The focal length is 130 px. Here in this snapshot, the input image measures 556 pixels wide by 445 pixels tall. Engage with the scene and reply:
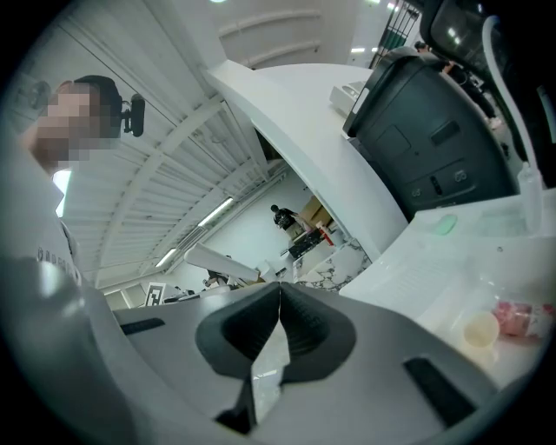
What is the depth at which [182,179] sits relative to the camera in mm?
2090

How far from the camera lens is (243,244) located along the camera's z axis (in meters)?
4.184

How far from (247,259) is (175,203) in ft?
8.784

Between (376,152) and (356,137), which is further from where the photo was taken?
(356,137)

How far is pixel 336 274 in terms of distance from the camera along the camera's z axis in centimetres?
70.1

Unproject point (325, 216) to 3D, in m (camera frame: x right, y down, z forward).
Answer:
(0.697, -0.049, 1.868)

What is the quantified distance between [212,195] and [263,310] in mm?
3438

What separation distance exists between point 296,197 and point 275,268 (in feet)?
7.897

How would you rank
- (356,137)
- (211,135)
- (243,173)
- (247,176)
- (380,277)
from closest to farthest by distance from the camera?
(380,277)
(356,137)
(211,135)
(243,173)
(247,176)

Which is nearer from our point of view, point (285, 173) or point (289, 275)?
point (289, 275)

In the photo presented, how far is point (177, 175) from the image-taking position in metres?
1.914

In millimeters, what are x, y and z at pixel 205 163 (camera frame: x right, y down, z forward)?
(-1356, -1055, 2164)

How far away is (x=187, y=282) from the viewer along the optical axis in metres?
3.998

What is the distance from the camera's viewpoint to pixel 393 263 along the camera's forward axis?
0.332m

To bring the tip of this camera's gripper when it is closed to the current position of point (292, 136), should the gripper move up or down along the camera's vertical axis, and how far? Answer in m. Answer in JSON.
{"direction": "up", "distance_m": 0.479}

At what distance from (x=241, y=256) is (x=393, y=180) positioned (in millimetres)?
4299

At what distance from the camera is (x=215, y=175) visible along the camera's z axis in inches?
104.35

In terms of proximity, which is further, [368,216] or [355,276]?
[355,276]

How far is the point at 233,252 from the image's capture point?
13.726 ft

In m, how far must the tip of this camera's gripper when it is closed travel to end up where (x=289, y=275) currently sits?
4.054

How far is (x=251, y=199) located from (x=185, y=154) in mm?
2616

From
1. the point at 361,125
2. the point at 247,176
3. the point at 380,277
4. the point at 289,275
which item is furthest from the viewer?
the point at 289,275

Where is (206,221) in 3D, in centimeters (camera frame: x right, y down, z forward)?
(-195.5, 2.8, 332.2)

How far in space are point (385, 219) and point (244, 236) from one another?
4048mm

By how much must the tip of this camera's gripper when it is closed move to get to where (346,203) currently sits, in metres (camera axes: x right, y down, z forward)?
(0.319, -0.128, 0.453)

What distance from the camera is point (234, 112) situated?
1394 millimetres

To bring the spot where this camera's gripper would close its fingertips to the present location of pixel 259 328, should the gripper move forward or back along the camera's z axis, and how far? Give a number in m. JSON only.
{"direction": "back", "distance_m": 0.029}
